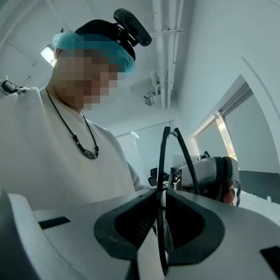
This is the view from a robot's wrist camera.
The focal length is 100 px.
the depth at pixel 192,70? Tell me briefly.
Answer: The camera depth at pixel 192,70 is 1.24 m.
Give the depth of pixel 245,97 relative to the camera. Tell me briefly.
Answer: Pixel 245,97 has a depth from the camera of 0.58 m.
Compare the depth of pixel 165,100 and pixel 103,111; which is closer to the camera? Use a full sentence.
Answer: Between pixel 165,100 and pixel 103,111, the one that comes first in depth is pixel 165,100.
